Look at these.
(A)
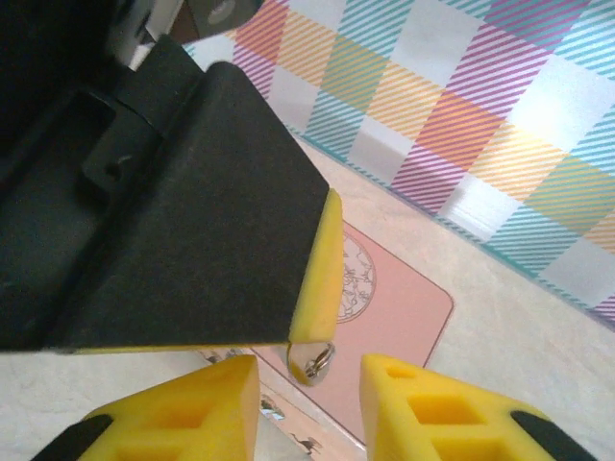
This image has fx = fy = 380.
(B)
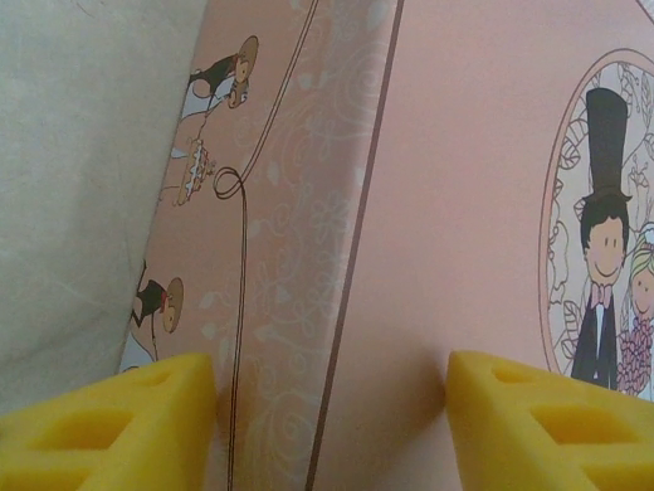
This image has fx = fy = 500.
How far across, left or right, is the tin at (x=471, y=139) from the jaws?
I'd say 0.029 meters right.

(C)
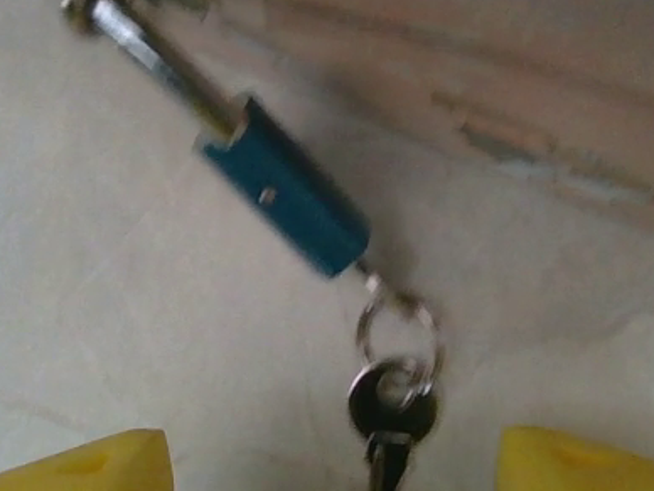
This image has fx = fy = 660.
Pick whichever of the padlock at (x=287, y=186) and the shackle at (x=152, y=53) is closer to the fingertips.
The answer is the padlock.

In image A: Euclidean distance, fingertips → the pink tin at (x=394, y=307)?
roughly 0.258 meters

